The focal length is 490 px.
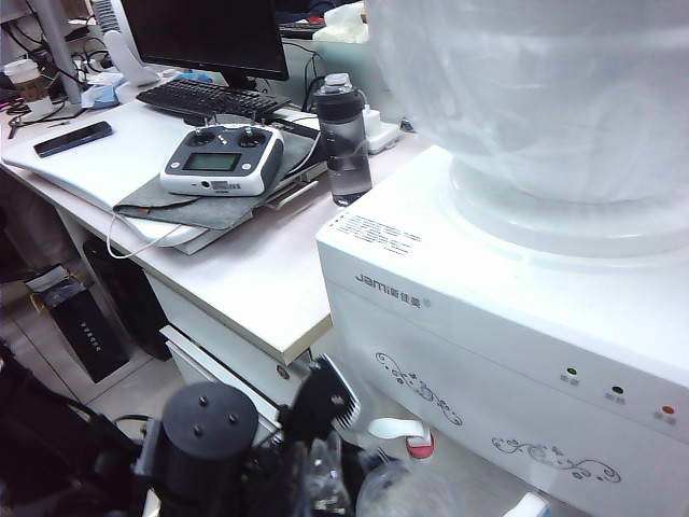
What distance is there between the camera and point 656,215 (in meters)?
0.301

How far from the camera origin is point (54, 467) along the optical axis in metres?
0.302

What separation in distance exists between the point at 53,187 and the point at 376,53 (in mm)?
933

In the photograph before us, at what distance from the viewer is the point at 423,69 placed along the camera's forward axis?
0.287 m

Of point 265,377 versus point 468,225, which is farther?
point 265,377

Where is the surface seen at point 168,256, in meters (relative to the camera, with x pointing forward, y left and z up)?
(0.770, 0.286, 0.000)

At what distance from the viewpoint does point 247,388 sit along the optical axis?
0.783 m

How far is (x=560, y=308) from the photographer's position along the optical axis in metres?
0.281

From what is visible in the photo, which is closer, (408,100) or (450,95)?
(450,95)

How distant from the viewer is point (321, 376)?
15.03 inches

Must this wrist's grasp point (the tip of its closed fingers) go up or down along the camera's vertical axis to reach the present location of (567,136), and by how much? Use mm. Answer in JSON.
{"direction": "up", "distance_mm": 98}

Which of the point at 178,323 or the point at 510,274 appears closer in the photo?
the point at 510,274

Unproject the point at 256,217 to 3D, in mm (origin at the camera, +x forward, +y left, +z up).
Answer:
(835, 160, 68)

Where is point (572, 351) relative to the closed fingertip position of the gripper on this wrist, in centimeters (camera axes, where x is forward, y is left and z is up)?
(17.2, -13.0, -1.4)

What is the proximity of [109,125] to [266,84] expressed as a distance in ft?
1.214

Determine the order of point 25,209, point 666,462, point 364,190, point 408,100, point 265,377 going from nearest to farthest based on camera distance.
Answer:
point 666,462
point 408,100
point 265,377
point 364,190
point 25,209

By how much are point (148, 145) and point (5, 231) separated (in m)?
1.248

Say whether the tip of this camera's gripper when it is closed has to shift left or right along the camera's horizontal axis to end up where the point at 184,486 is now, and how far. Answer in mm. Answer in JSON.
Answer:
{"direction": "left", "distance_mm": 94}

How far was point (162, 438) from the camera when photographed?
30.8 centimetres

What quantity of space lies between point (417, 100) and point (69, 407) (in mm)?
306

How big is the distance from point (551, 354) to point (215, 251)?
23.10 inches

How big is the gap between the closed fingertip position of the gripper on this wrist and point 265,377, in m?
0.637

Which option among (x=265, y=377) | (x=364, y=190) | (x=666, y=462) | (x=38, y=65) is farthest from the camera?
(x=38, y=65)

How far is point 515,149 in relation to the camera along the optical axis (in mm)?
260

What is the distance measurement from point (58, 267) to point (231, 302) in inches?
46.42

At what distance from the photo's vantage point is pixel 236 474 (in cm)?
32.9

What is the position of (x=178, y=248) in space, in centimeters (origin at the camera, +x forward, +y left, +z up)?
(76.1, 26.7, 1.4)
